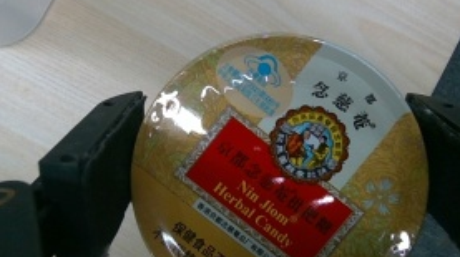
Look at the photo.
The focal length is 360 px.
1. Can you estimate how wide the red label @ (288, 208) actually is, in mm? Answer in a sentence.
For the red label @ (288, 208), the width is 12 millimetres.
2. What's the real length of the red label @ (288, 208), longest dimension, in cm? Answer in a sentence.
The maximum extent of the red label @ (288, 208) is roughly 3.0 centimetres.
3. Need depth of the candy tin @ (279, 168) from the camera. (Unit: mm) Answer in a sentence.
Relative to the camera, the candy tin @ (279, 168) sits at a depth of 71 millimetres.
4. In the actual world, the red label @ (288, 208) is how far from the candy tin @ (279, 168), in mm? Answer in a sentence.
The straight-line distance between the red label @ (288, 208) and the candy tin @ (279, 168) is 8 millimetres.
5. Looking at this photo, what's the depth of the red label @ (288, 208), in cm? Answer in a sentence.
Seen from the camera, the red label @ (288, 208) lies at a depth of 7.2 centimetres.
